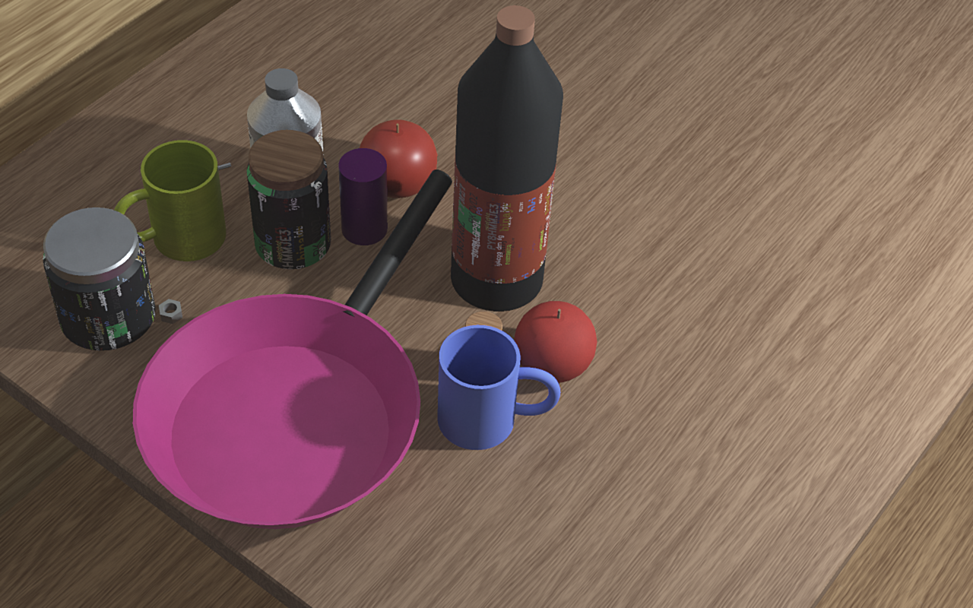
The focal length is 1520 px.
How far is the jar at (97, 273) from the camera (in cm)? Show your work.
Actual size ≈ 12.7 cm
Endpoints: (81, 209), (116, 348)
Apparent size = √((116 - 81)² + (348 - 209)²) = 143 px
Depth = focal length × actual size / apparent size = 1520 × 12.7 / 143 = 135.0 cm
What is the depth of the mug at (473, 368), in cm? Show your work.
Actual size ≈ 9.8 cm
Endpoints: (450, 334), (512, 426)
Apparent size = √((512 - 450)² + (426 - 334)²) = 111 px
Depth = focal length × actual size / apparent size = 1520 × 9.8 / 111 = 134.2 cm
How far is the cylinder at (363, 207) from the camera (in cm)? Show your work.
Actual size ≈ 9.5 cm
Endpoints: (362, 148), (364, 245)
Apparent size = √((364 - 362)² + (245 - 148)²) = 97 px
Depth = focal length × actual size / apparent size = 1520 × 9.5 / 97 = 148.9 cm
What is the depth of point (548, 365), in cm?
131.5
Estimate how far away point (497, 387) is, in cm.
124.4
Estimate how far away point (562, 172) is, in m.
1.529
